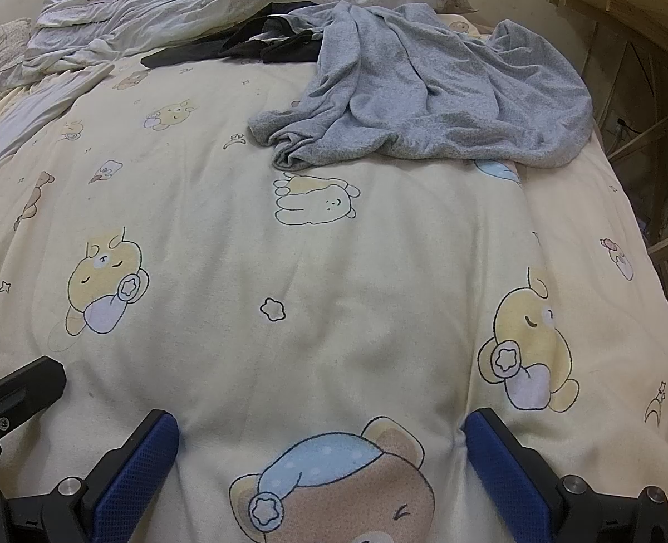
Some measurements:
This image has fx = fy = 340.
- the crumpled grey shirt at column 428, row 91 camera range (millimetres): 264
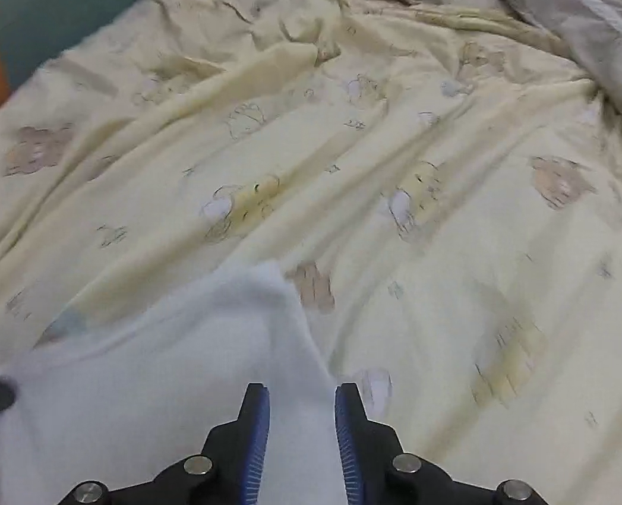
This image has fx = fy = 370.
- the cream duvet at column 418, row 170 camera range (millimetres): 256
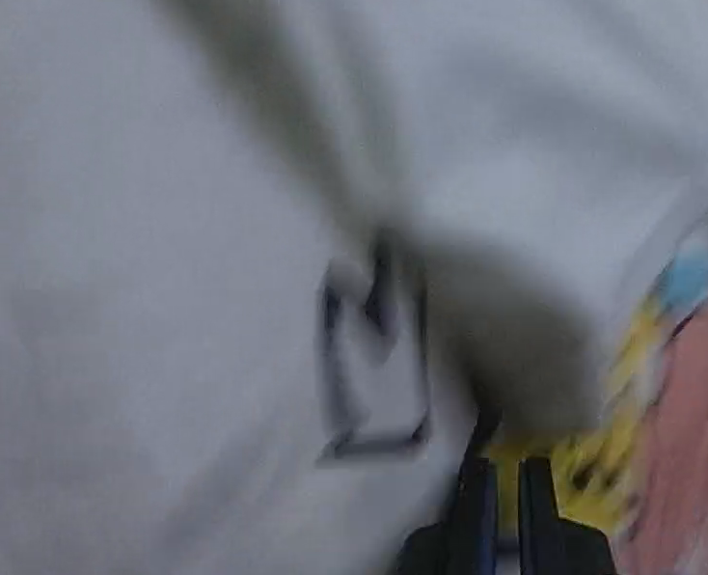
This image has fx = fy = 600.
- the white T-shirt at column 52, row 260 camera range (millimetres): 79
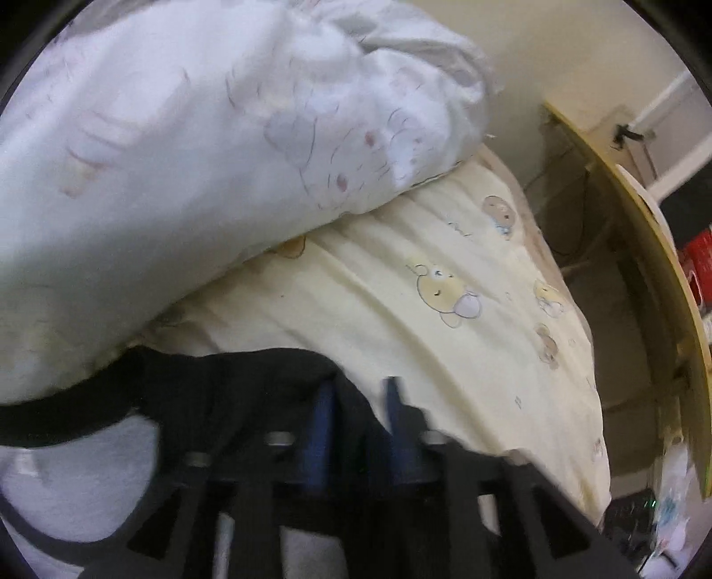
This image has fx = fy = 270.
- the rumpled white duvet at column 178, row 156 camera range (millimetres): 57
